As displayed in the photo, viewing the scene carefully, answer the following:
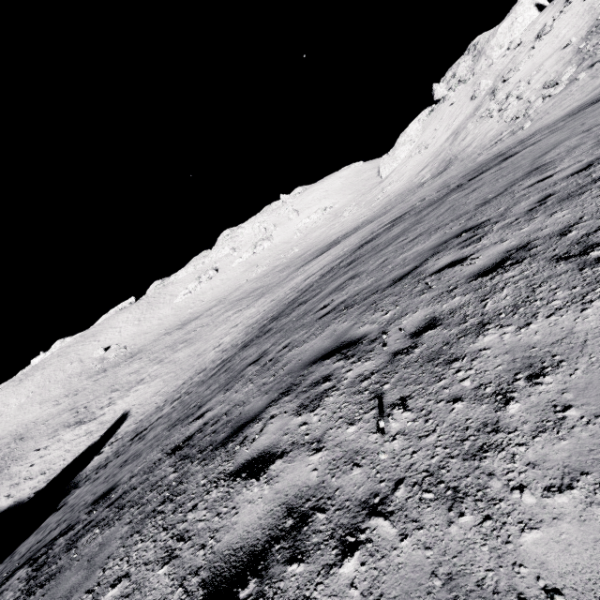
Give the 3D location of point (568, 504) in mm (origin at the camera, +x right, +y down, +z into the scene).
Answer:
(1163, 887, 1299)

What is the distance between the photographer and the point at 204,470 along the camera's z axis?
3531 millimetres

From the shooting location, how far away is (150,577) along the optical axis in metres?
2.43

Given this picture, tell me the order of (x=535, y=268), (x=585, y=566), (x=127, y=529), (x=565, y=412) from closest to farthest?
(x=585, y=566)
(x=565, y=412)
(x=535, y=268)
(x=127, y=529)

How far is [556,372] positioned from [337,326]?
3.81 m

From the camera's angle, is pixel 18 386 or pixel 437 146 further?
pixel 18 386

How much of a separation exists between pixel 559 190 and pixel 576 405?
5.37m

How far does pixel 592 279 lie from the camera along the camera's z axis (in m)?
2.48

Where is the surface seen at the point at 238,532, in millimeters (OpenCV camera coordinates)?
(-473, 1787, 2311)

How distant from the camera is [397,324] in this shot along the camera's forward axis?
3.93 m

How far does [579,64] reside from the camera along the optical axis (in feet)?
95.6

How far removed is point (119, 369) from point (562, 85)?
64692 millimetres

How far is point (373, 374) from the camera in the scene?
3.19m

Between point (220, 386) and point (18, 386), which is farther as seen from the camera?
point (18, 386)

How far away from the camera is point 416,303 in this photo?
13.8 ft

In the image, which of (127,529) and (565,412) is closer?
(565,412)

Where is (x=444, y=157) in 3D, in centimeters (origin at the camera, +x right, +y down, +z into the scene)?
(2120, -2079, 4391)

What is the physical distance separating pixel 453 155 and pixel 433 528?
4987 cm

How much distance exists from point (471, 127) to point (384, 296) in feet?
162

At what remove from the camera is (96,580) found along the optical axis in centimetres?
284

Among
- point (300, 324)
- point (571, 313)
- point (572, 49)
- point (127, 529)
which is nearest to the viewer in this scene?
point (571, 313)

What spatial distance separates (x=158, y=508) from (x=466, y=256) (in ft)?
18.0

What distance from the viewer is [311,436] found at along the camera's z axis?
2.86 metres
